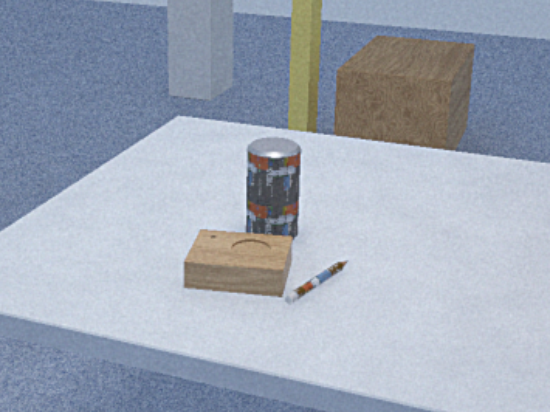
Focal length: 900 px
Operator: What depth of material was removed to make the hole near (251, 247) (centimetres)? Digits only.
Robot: 0.3
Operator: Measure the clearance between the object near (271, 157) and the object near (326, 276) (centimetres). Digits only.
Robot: 8.3
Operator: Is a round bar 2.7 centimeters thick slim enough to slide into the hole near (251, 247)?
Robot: Yes.
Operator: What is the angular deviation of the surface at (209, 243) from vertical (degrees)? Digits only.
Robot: 90
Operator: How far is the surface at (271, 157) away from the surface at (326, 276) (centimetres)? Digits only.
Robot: 15.6
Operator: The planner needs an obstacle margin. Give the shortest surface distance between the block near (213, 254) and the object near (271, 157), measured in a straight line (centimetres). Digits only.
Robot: 3.6
